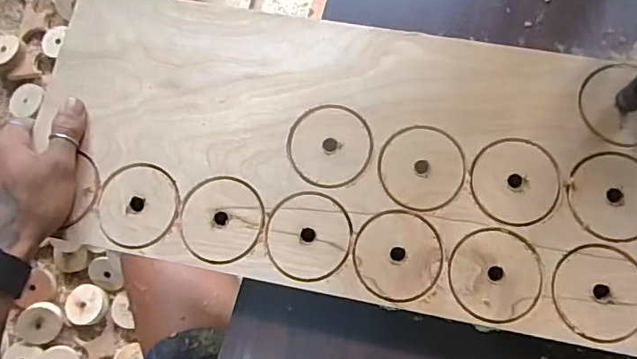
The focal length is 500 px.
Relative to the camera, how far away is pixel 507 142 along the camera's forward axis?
374mm

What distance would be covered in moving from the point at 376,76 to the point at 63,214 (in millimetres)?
265

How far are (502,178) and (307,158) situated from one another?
150mm

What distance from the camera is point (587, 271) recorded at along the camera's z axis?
34.5cm

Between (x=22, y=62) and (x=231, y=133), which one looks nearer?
(x=231, y=133)

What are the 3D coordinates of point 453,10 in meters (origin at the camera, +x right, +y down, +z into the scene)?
(0.119, -0.147, 0.421)

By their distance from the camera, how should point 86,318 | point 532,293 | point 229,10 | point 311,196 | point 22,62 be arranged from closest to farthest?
point 532,293 < point 311,196 < point 229,10 < point 86,318 < point 22,62

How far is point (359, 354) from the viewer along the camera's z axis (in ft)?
1.226

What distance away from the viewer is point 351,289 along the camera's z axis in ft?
1.205

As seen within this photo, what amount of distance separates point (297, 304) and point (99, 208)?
173 mm

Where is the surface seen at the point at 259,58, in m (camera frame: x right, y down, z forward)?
(-0.047, -0.101, 0.416)

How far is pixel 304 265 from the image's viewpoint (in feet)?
1.229

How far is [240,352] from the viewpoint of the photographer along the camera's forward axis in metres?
0.390

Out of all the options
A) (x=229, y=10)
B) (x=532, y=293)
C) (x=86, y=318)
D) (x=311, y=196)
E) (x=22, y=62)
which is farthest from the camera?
(x=22, y=62)

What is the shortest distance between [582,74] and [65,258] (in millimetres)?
844

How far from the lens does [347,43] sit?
0.408 meters

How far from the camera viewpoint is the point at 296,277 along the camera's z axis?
37.5 cm

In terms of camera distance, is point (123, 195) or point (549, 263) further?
point (123, 195)

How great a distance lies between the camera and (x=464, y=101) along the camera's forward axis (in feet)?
1.269

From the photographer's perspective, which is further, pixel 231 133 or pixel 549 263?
pixel 231 133

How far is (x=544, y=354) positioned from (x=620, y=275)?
77mm

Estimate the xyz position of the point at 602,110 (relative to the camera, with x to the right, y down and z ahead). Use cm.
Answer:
(21.9, -5.3, 36.7)
